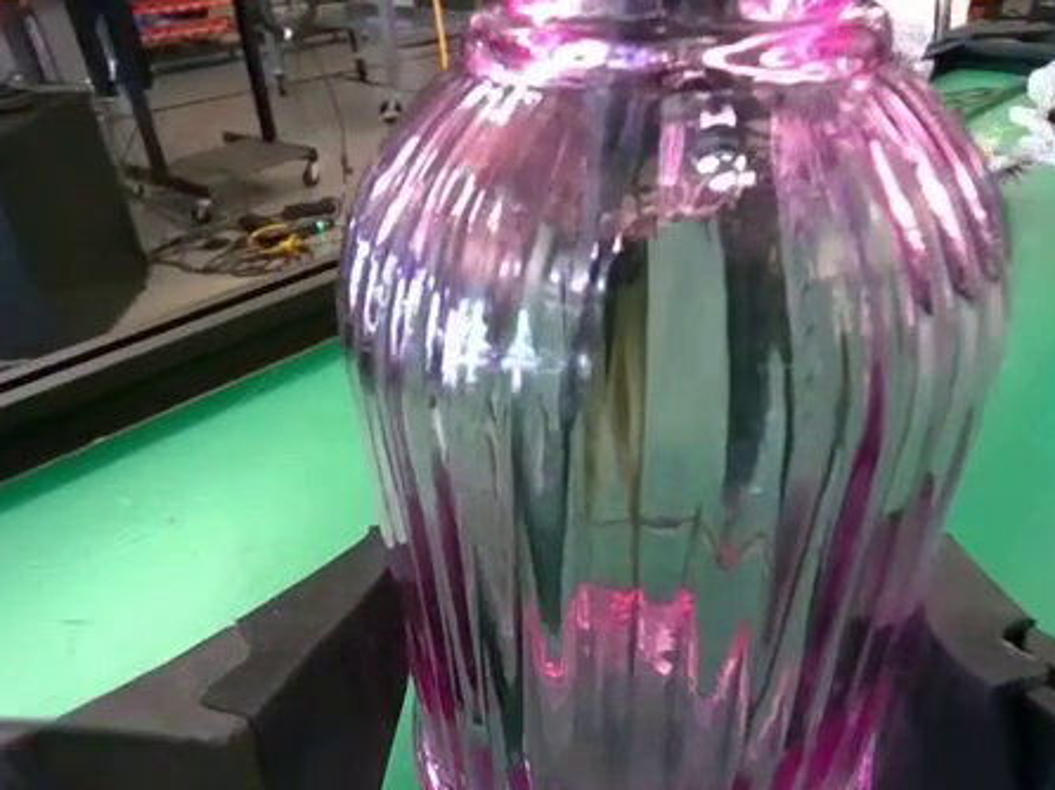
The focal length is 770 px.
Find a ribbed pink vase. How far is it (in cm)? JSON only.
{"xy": [675, 301], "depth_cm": 5.9}
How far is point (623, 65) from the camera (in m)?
0.062
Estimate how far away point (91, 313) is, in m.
1.989
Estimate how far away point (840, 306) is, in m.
0.060
